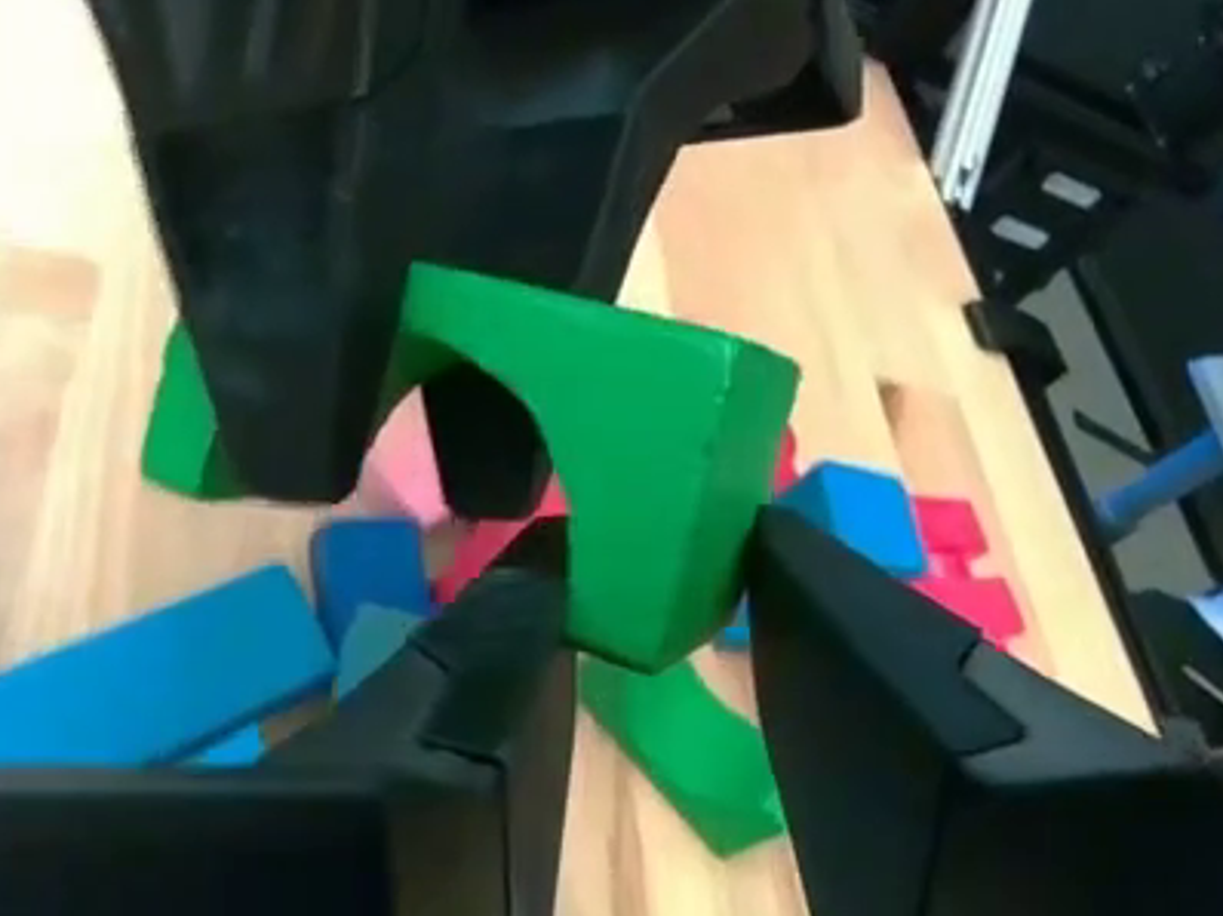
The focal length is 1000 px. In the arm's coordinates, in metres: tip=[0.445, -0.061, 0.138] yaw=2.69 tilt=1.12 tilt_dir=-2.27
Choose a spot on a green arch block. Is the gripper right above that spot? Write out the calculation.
Green arch block: pixel (631, 441)
Where the gripper would land: (652, 578)
Offset right in the image ~ -0.017 m
Offset up in the image ~ -0.005 m, after correcting for the viewing angle (in raw pixels, the point is above the landing spot)
Image right, in the arm's axes = (cos(yaw), sin(yaw)) = (cos(2.69), sin(2.69)) = (-0.900, 0.436)
Image up, in the arm's axes = (-sin(yaw), cos(yaw)) = (-0.436, -0.900)
Move = offset right * image right + offset up * image up = -0.017 * (-0.900, 0.436) + (-0.005) * (-0.436, -0.900) = (0.017, -0.003) m
Goal = tip + move = (0.445, -0.061) + (0.017, -0.003) = (0.462, -0.064) m
Distance to move = sqrt(0.017**2 + (-0.003)**2) = 0.017 m
Lined up (within 0.02 m)? 0.017 < 0.02, so yes
